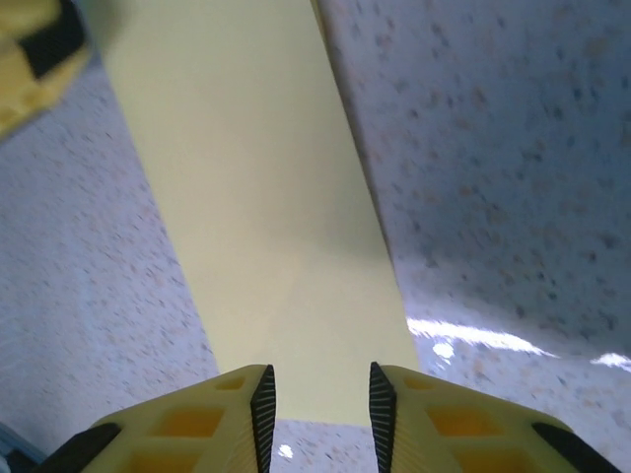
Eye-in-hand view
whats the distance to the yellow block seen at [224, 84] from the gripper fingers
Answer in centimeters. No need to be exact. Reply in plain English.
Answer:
Measured at the fingertips, my distance to the yellow block seen at [224, 84] is 11 cm.
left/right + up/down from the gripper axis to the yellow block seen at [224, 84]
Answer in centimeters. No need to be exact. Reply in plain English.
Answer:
Aligning the claw with the yellow block seen at [224, 84] in gripper coordinates takes 3 cm left and 6 cm up.
